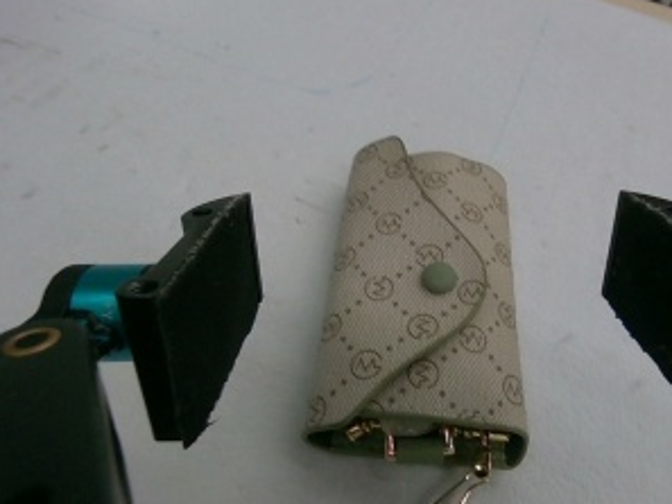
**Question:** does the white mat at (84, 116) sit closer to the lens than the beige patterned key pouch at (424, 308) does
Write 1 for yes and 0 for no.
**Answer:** 0

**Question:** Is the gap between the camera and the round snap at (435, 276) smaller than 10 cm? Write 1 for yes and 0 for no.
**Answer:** 0

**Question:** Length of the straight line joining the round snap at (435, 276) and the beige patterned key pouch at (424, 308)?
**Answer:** 10 mm

